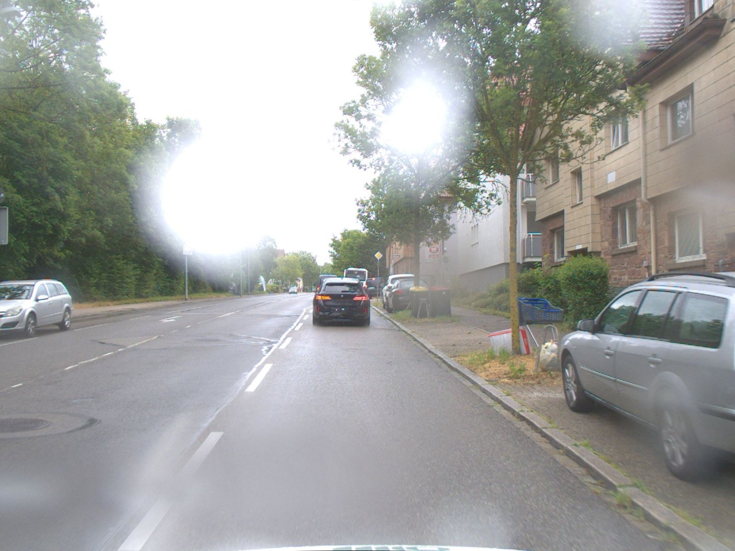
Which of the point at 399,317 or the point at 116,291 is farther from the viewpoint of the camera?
the point at 116,291

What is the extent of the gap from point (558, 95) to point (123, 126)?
4160cm

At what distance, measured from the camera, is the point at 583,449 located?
667 cm

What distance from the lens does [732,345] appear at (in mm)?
4953

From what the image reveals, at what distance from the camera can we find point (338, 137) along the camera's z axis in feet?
98.5

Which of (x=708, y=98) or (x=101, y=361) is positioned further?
(x=708, y=98)

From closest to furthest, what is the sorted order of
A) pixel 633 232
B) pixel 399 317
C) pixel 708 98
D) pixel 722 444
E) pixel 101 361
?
pixel 722 444 → pixel 101 361 → pixel 708 98 → pixel 633 232 → pixel 399 317

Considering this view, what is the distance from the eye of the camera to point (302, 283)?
76.3ft

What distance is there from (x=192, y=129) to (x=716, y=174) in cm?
5927

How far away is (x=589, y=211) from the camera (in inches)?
910

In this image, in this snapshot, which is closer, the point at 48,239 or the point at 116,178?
the point at 48,239

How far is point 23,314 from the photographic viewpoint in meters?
19.4

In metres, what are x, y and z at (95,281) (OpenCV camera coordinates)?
(-16.96, 0.34, 45.94)

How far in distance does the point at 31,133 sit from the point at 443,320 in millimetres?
21866

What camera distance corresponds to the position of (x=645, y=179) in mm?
19117

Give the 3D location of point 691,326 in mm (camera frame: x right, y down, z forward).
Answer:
(2191, 327, 5071)

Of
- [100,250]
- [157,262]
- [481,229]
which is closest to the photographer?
[481,229]

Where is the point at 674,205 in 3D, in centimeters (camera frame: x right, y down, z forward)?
(746, -164, 1819)

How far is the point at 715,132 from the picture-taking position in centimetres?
1597

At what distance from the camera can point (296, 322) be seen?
83.1 ft

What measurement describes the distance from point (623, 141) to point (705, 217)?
494 centimetres

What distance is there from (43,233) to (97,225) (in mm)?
9942

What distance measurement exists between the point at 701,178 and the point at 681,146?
124 cm
